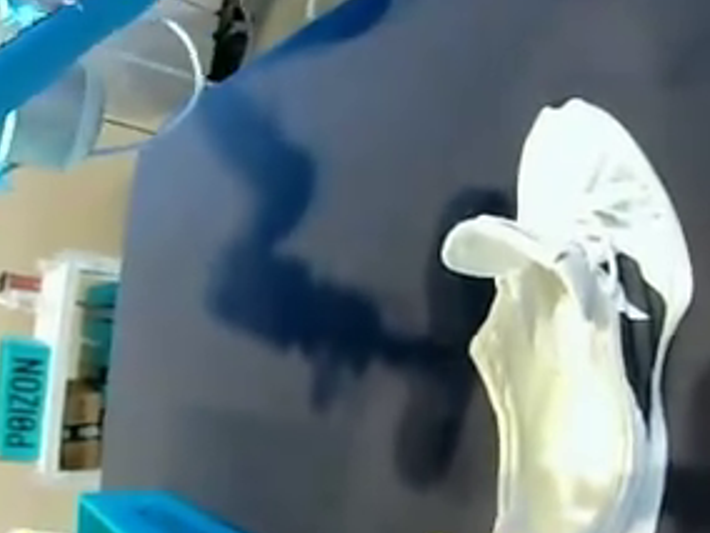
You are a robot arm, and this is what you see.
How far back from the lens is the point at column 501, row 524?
Estimated at 23.9 centimeters.
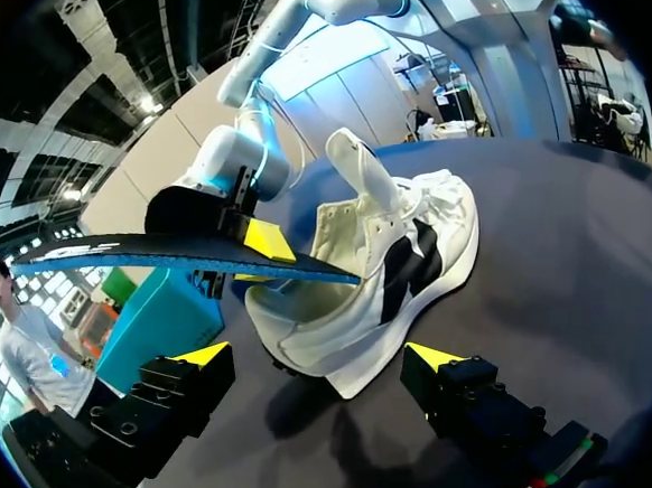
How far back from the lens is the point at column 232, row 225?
Estimated at 20.0 centimeters.
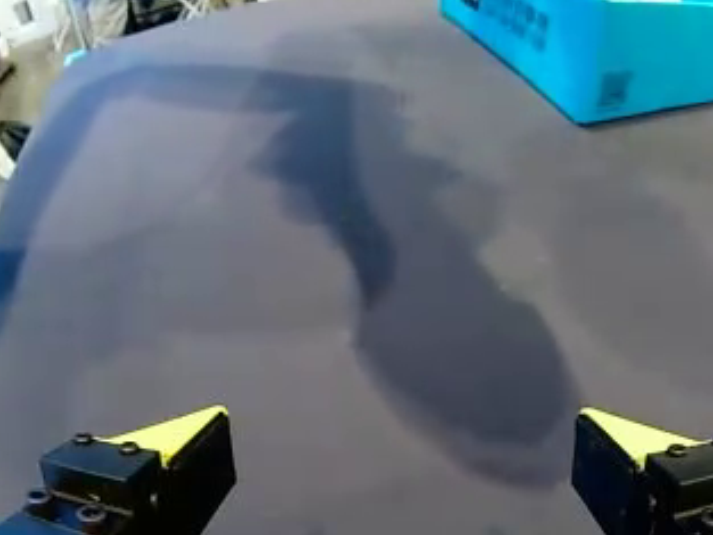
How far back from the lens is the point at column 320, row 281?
Estimated at 33.9 centimeters.
